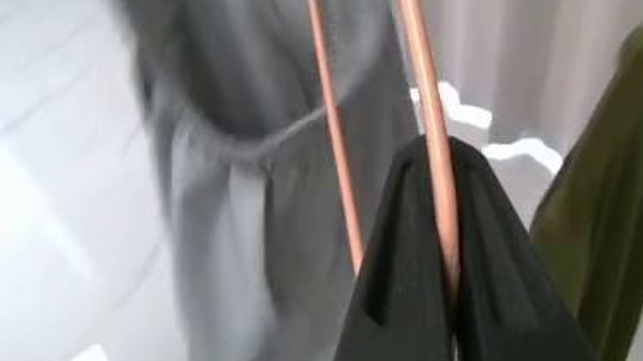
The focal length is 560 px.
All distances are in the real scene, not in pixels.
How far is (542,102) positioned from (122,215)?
1.226m

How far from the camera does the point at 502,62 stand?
4.655ft

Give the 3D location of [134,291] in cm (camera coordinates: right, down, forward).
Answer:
(-46.4, 27.9, 146.7)

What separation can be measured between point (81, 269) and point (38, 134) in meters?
0.675

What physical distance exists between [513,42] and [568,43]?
0.448ft

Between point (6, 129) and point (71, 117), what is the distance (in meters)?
0.212

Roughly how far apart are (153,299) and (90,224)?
14.38 inches

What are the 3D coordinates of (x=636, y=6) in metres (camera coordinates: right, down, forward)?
(0.657, -0.365, 1.080)

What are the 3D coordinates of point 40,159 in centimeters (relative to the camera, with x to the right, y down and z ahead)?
(-89.7, -7.1, 189.4)

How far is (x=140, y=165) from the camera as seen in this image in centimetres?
180.8

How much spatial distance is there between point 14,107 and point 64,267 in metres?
0.872

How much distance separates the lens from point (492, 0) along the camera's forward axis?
4.434ft

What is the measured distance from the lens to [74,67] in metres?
2.284

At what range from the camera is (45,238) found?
1.635 metres

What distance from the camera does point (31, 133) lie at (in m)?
2.001

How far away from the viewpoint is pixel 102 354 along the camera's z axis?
4.419ft

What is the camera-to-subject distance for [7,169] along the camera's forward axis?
187.3 centimetres

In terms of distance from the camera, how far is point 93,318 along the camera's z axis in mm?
1422
